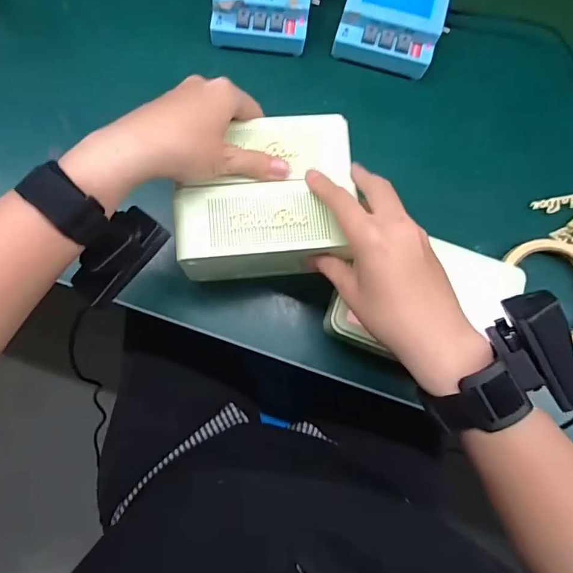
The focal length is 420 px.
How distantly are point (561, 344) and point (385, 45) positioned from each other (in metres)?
0.328

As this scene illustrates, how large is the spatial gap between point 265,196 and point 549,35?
40.9 centimetres

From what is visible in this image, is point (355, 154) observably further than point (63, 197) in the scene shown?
Yes

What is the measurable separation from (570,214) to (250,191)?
33.1 cm

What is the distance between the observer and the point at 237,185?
1.022ft

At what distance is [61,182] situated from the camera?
8.73 inches

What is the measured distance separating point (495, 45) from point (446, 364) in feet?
1.278

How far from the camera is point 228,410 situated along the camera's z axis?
51.0 centimetres

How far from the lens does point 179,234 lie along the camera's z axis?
0.300 m

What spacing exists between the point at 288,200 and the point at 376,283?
0.287ft

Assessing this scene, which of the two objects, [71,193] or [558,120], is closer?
[71,193]

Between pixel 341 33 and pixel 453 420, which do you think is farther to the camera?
pixel 341 33

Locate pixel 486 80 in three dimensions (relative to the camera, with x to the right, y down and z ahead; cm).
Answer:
(21.5, -22.5, 46.2)

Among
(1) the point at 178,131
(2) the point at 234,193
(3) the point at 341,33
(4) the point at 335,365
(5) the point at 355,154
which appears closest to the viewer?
(1) the point at 178,131

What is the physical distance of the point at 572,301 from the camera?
0.429m

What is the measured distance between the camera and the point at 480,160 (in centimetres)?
45.6

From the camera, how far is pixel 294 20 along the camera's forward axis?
422 millimetres

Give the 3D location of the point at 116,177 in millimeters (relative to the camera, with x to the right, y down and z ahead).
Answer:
(-99, -64, 233)

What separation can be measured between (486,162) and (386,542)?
37.7 cm

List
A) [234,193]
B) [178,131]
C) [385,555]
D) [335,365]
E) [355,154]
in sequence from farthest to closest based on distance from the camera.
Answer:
[355,154], [335,365], [234,193], [178,131], [385,555]

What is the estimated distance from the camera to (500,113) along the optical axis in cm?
46.0

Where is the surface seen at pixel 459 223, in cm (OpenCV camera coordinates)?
(17.3, -6.5, 44.3)

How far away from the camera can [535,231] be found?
0.431m
